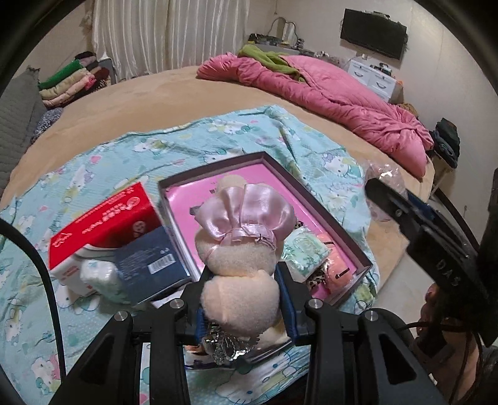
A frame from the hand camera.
Operator: Which border of the frame, right or left, lies furthest from the red box at (127, 215)?
A. right
B. left
Robot: A
Operator: To move the red box at (127, 215) farther from the middle of the picture, which way would it have to go, left or right?
A. left
B. right
Robot: A
